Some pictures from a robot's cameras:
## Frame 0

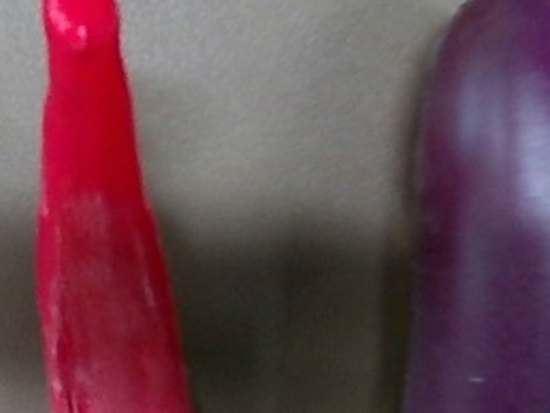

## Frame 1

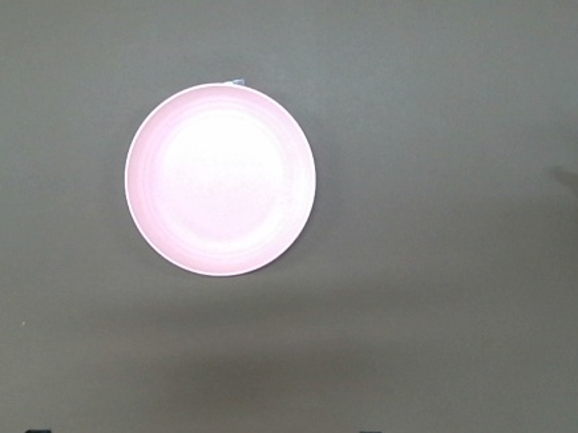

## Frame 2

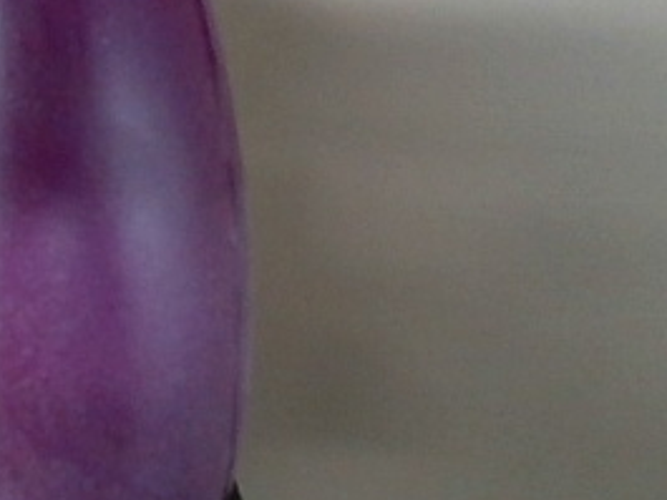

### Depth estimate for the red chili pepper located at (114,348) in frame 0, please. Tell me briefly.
It's 14.3 cm away.

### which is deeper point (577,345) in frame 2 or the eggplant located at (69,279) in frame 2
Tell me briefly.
That's point (577,345) in frame 2.

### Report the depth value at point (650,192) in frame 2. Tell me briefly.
Around 22.8 cm.

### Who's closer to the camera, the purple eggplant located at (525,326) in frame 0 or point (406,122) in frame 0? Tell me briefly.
the purple eggplant located at (525,326) in frame 0

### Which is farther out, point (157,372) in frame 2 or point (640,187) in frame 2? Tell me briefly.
Point (640,187) in frame 2 is the more distant one.

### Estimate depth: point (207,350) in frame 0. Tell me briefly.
Around 16.5 cm.

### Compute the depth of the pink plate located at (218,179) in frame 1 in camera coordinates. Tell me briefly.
About 54.5 cm from the camera.

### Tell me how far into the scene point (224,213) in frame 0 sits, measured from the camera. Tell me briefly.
Depth: 16.2 cm.

